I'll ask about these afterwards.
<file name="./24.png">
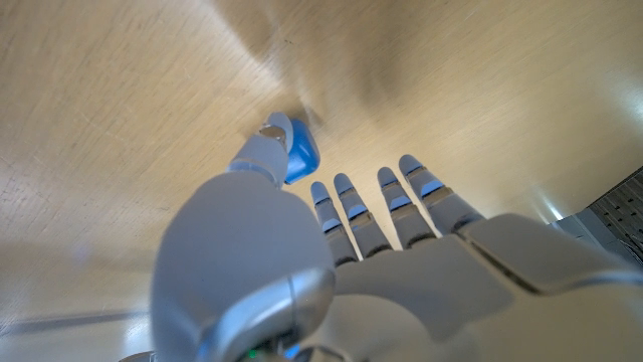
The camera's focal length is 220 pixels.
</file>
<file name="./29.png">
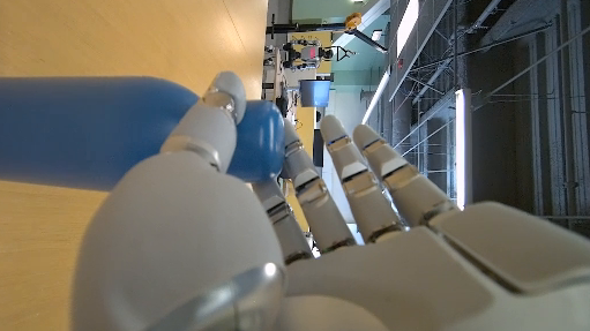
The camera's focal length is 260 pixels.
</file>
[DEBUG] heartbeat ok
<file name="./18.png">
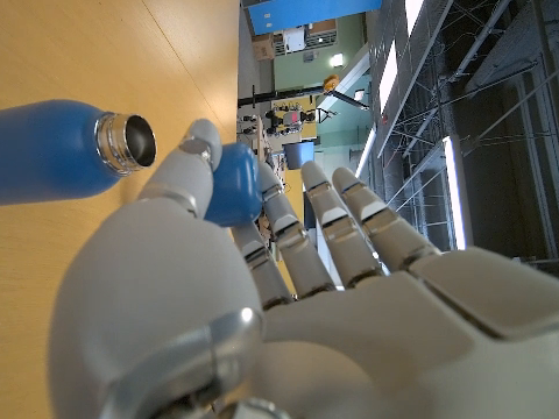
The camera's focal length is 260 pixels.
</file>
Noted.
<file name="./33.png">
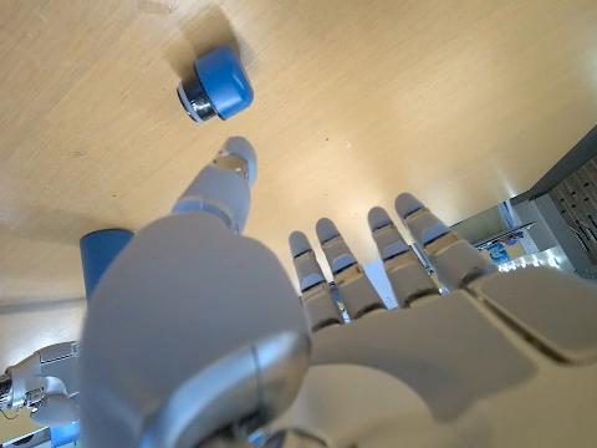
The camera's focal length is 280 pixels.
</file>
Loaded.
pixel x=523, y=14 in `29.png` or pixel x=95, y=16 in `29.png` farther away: pixel x=523, y=14 in `29.png`
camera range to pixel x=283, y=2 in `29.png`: 6.10 m
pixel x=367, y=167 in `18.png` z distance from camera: 6.15 m
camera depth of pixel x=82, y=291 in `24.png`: 0.34 m
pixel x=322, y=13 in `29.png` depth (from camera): 6.14 m
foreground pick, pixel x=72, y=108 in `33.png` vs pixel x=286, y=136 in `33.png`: pixel x=72, y=108 in `33.png`
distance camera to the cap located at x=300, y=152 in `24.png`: 0.17 m
